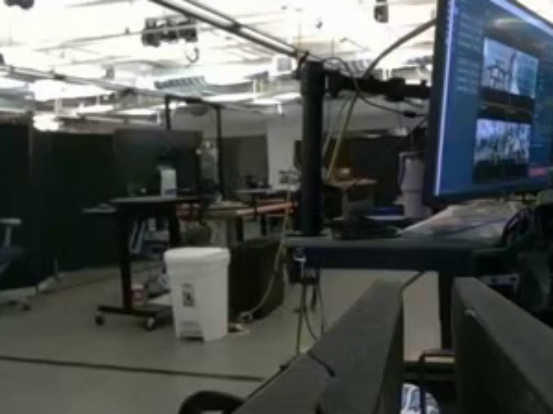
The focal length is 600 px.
What is the depth value of point column 233, row 350?
Somewhere near 4.16 metres.
What's the camera depth reading for point column 204, row 353?
Roughly 4.13 metres from the viewpoint.
How far from point column 23, row 187 is point column 15, row 137?
About 0.44 metres.
Point column 324, row 389 vs point column 307, row 69: is the first one farther from the camera?
no
Under 9 metres from the camera, point column 23, row 187?
yes
For this image, determine the depth of point column 113, row 39.
I'd estimate 6.18 metres.
At what distance from the camera does point column 15, row 137 appear?
Its depth is about 5.65 metres.
